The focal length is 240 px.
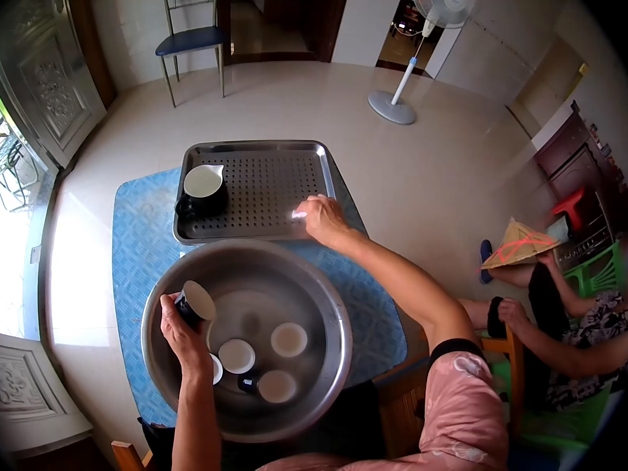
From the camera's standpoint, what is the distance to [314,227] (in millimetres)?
423

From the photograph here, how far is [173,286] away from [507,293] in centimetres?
131.1

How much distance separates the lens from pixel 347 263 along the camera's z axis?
20.42 inches

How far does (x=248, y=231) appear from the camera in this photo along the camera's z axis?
0.48 meters

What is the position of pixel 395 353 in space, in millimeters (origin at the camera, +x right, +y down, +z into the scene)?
(179, 254, 456)

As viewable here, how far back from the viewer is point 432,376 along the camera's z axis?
0.755 feet

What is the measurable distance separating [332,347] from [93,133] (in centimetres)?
189.5

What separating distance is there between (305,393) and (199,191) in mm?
416

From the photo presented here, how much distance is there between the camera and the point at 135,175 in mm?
1031

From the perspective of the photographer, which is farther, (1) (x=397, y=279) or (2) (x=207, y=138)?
(2) (x=207, y=138)

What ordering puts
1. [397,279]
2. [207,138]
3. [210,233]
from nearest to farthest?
[397,279] → [210,233] → [207,138]

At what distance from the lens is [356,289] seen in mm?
503

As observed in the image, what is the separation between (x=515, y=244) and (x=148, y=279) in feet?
4.30

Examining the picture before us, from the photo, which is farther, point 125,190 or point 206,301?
point 125,190

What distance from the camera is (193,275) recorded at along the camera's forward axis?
373 millimetres

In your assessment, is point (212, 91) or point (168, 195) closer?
point (168, 195)

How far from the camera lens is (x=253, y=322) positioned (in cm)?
42.0

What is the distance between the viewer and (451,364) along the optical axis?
0.21 metres

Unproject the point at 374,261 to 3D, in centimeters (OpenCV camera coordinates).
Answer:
(9.4, 4.0, 36.6)

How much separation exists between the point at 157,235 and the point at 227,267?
0.21 metres

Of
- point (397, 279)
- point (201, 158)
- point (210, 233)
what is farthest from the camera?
point (201, 158)

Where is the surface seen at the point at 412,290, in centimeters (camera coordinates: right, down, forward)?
(14.5, 8.1, 32.6)

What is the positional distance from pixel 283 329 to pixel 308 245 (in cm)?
19.3
